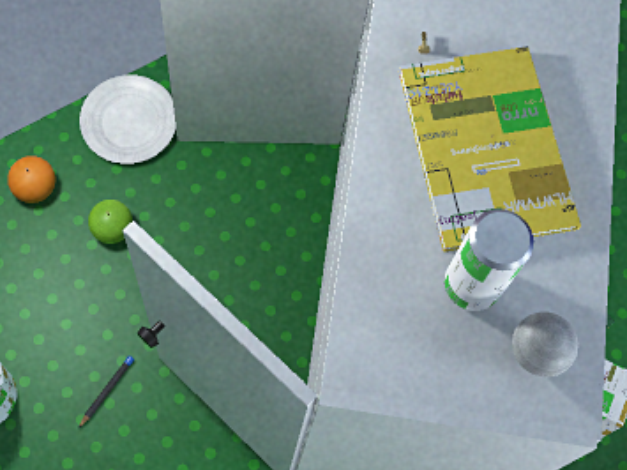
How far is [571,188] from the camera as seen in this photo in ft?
3.69

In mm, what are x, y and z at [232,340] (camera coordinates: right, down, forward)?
(-75, 97, 1077)

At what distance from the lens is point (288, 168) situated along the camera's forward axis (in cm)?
168.7

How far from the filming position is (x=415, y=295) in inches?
42.55

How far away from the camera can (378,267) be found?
3.568 ft

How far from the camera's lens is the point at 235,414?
1.43m

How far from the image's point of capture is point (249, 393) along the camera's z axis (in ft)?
4.02

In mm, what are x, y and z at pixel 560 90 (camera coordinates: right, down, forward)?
(244, -142, 1158)

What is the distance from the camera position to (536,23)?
1181 mm

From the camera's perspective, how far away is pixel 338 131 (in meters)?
1.66

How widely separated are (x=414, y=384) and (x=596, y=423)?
163 millimetres

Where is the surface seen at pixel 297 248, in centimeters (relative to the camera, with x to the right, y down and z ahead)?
(-2.3, 1.9, 164.9)

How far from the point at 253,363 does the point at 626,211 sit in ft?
2.65

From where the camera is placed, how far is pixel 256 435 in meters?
1.42
